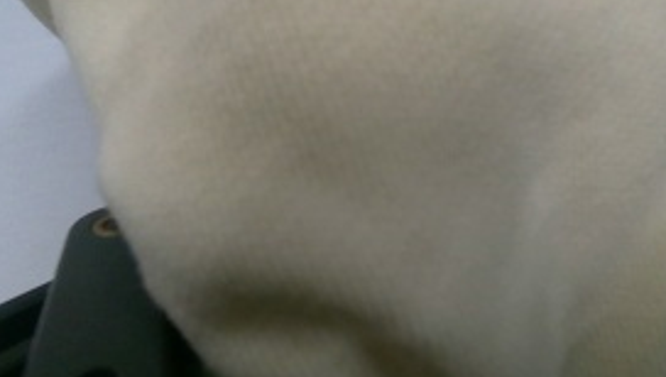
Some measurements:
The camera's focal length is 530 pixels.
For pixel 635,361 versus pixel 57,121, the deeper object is pixel 57,121.
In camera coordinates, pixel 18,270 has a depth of 14 cm.
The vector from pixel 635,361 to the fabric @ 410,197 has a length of 3 cm.
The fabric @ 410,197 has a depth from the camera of 6 cm.
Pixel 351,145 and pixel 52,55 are 13 cm apart.
